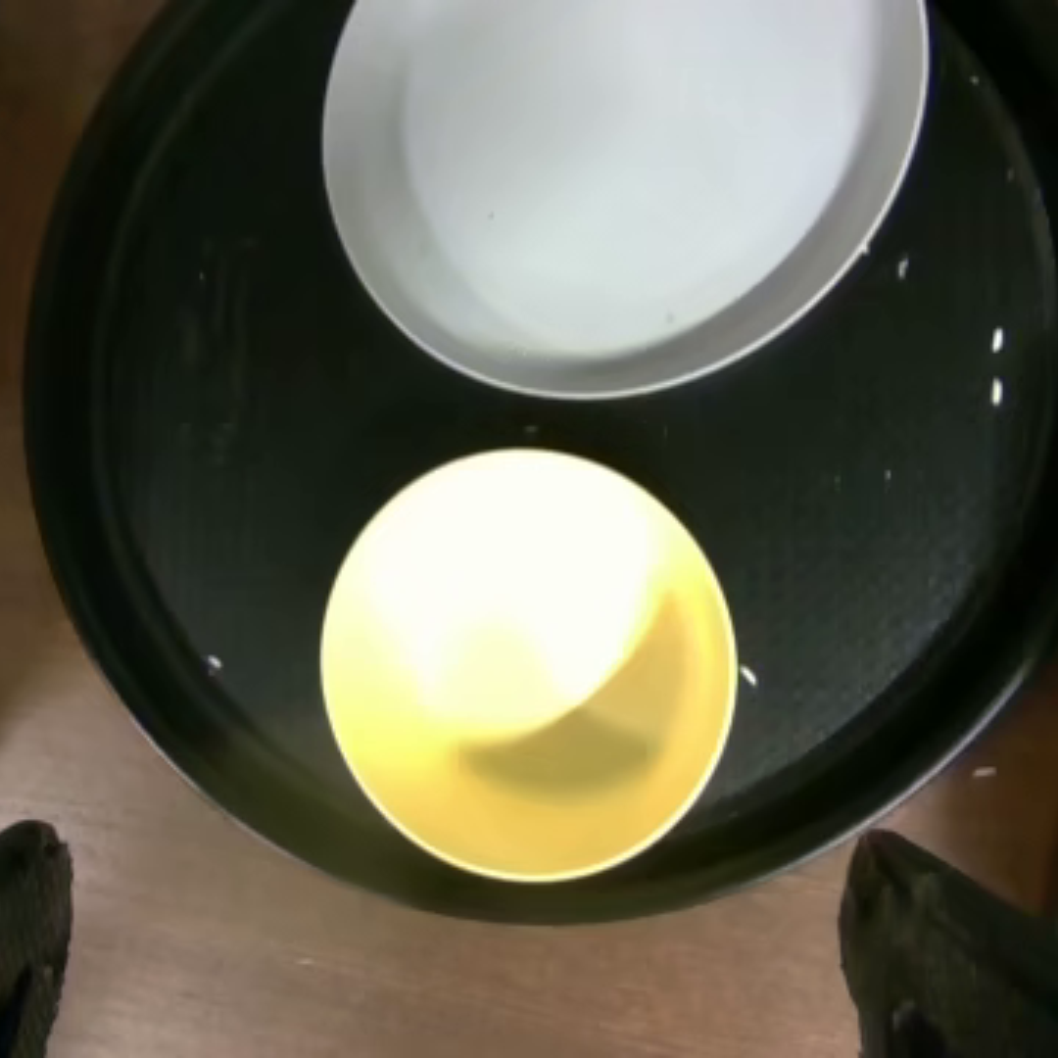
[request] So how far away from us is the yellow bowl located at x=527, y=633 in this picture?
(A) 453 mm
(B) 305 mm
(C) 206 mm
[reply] (B)
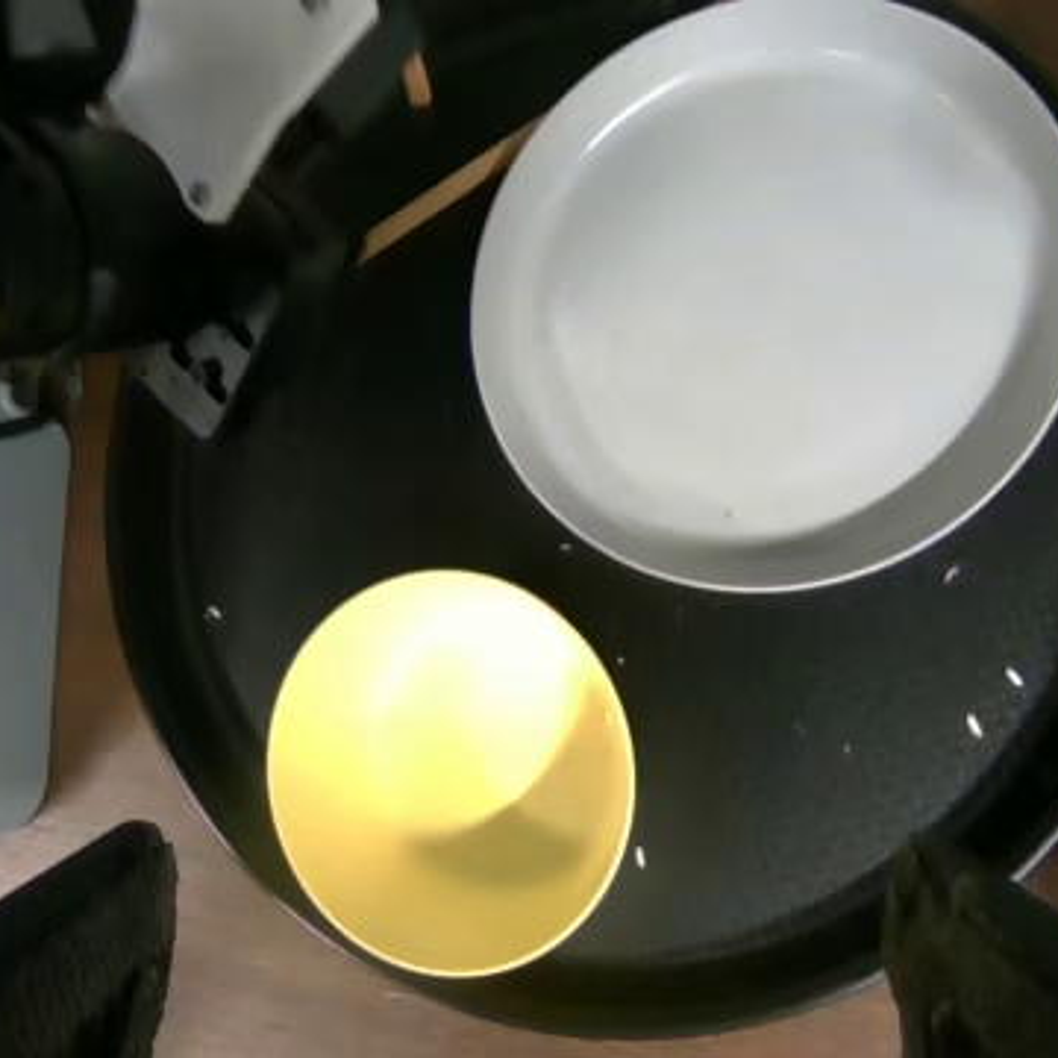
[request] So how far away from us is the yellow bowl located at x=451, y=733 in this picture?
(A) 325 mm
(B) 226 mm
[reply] (A)
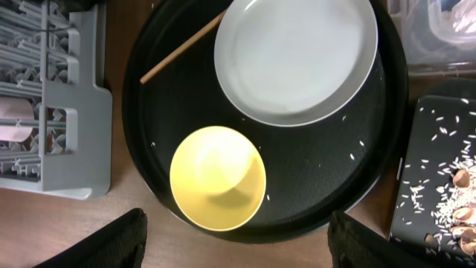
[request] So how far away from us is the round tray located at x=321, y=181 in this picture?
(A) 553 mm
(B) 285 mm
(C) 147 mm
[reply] (B)
